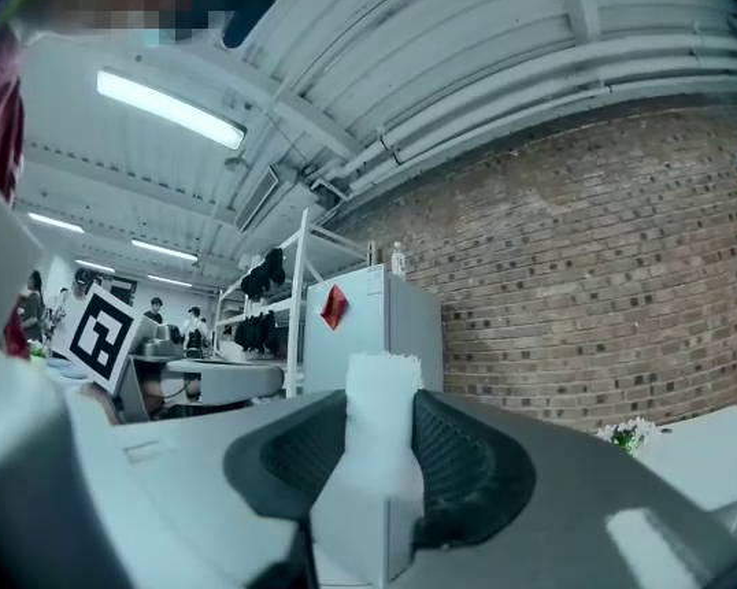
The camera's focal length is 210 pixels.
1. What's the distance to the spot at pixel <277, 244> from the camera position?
2.845 meters.
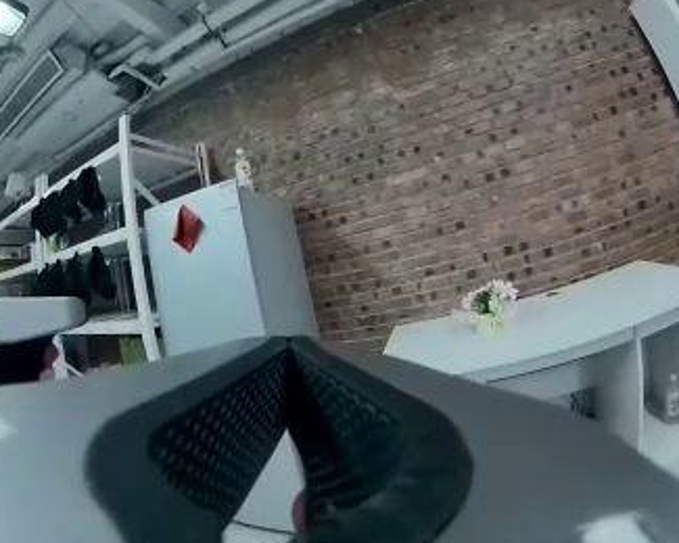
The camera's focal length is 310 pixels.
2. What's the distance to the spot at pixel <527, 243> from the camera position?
1.358 meters.
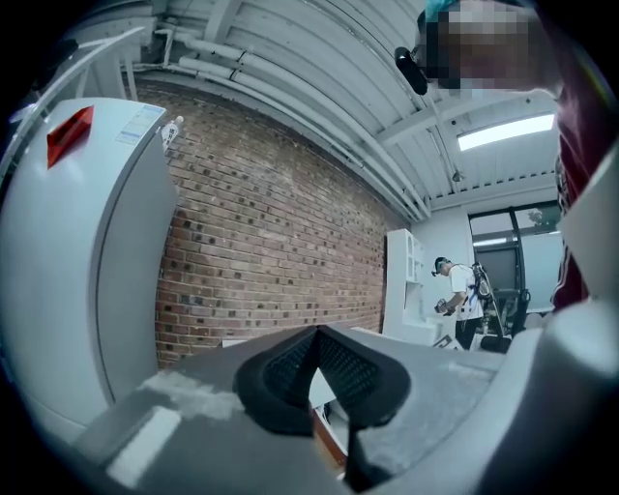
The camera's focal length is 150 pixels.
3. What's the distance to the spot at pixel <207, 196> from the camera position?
0.726 meters.
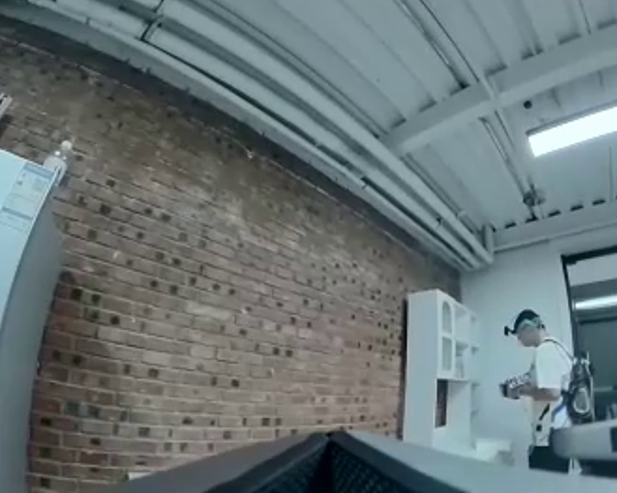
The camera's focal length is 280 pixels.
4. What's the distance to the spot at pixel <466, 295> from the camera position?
2.826 meters.
